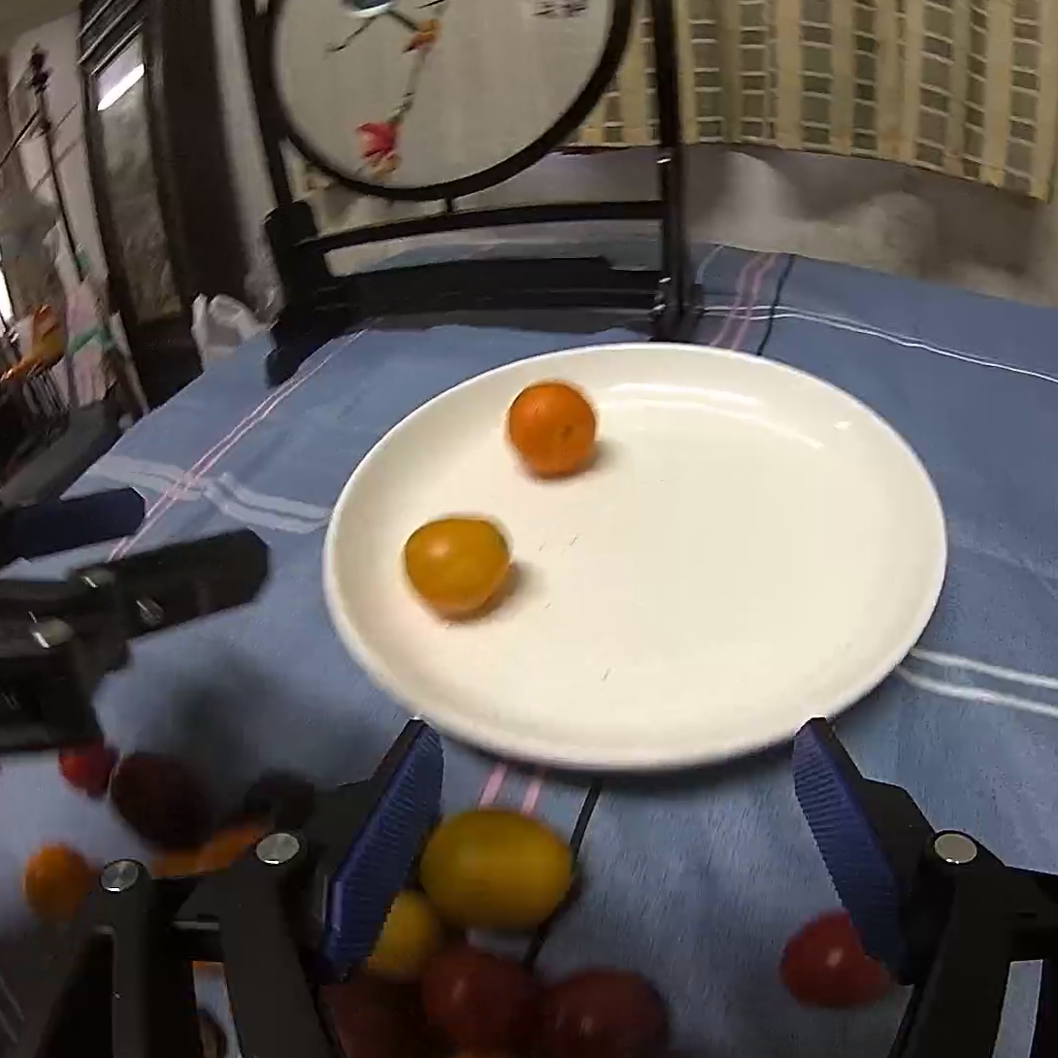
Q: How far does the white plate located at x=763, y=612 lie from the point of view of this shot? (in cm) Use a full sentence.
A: The depth of the white plate located at x=763, y=612 is 22.4 centimeters.
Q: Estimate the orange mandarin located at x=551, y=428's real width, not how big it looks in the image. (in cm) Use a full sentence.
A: The orange mandarin located at x=551, y=428 is approximately 4.3 centimeters in width.
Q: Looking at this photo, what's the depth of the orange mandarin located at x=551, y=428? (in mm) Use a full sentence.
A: From the lens, the orange mandarin located at x=551, y=428 is about 274 millimeters away.
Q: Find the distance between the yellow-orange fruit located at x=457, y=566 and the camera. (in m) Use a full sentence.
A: From the viewpoint of this photo, the yellow-orange fruit located at x=457, y=566 is 0.211 meters away.
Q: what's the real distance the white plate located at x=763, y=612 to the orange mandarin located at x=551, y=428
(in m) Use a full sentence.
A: The estimated distance from the orange mandarin located at x=551, y=428 to the white plate located at x=763, y=612 is 0.130 meters.
